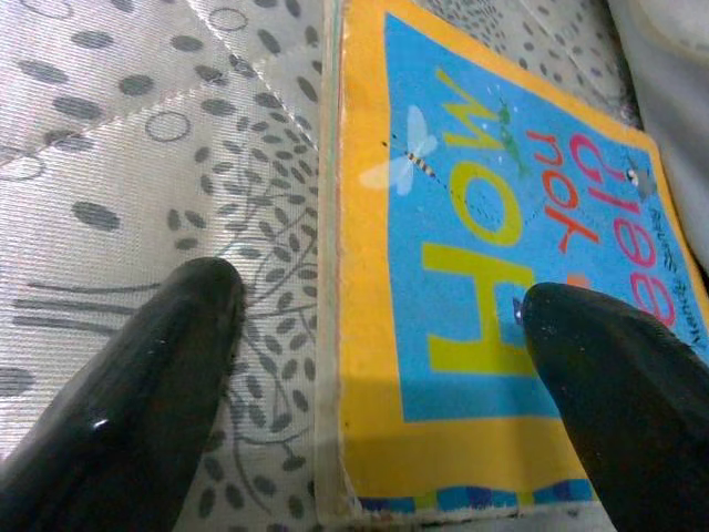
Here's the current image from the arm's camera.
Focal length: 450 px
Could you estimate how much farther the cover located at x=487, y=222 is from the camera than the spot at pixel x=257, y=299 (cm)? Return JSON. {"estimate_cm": 3.1}
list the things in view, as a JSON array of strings ["book", "patterned quilted fabric", "left gripper finger", "right gripper finger", "pale object at the top right"]
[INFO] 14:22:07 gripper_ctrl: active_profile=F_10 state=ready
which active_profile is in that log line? F_10
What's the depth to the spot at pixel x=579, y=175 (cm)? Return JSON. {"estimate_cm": 17.2}
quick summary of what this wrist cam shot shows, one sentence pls Two dark gripper fingers are positioned around the edge of a colourful children's book lying on a pale quilted fabric with a grey leaf and oval pattern.
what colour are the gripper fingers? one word Black
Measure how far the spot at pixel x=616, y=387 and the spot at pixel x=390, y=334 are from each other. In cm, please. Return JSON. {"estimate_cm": 4.6}
